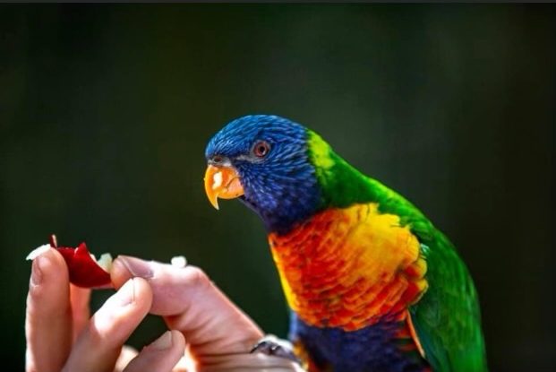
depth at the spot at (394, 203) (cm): 43.2
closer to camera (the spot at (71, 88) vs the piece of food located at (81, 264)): piece of food located at (81, 264)
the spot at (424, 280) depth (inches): 16.6
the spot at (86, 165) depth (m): 0.556
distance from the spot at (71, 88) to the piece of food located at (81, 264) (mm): 198
